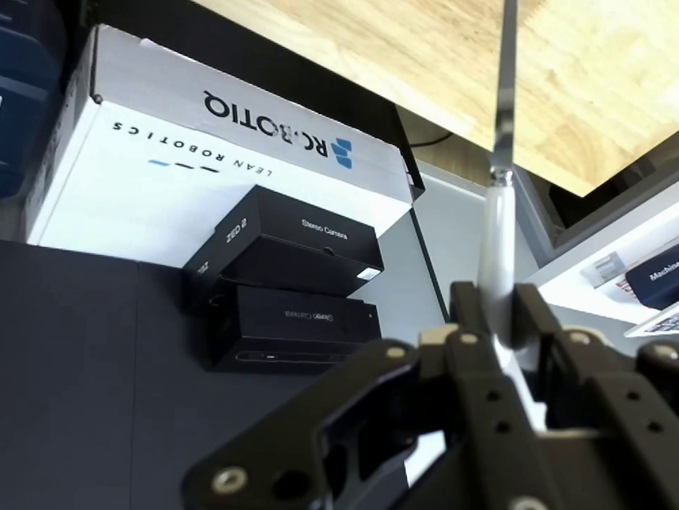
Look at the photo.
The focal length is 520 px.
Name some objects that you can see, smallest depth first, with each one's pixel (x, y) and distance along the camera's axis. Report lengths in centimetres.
white cardboard box: [151, 146], 54.1 cm
black camera box: [271, 239], 60.8 cm
black camera box: [252, 329], 64.6 cm

